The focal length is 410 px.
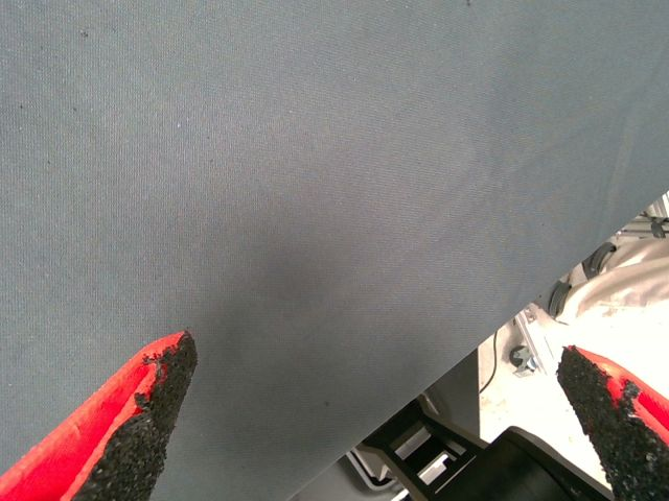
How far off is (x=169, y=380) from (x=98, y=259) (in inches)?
3.44

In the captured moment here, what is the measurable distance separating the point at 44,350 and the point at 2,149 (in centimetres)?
7.1

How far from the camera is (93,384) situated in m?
0.151

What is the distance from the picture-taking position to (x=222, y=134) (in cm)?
15.9

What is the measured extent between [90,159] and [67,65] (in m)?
0.033

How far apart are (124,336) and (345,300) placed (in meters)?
0.090

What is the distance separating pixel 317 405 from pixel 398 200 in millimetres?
101

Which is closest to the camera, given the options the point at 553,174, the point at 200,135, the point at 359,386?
the point at 200,135

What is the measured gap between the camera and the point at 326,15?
170 millimetres

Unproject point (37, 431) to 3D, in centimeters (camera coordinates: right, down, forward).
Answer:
(-11.1, 6.5, 14.7)

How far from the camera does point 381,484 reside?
32.36 inches

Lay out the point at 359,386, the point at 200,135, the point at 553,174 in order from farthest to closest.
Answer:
1. the point at 553,174
2. the point at 359,386
3. the point at 200,135

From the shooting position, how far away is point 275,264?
17.1 centimetres

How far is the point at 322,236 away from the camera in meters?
0.177

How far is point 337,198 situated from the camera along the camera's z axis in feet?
0.585

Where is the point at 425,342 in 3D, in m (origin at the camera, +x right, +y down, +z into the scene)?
(0.042, 0.044, 0.200)

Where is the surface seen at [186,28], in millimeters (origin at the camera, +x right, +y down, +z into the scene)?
(-58, -85, 152)

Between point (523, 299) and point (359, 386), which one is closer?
point (359, 386)

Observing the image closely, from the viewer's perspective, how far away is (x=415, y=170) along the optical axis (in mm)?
190

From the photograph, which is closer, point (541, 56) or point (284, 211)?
point (284, 211)

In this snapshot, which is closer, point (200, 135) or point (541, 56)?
point (200, 135)

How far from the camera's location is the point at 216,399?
16.8 cm

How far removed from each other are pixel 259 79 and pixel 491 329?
0.540 ft
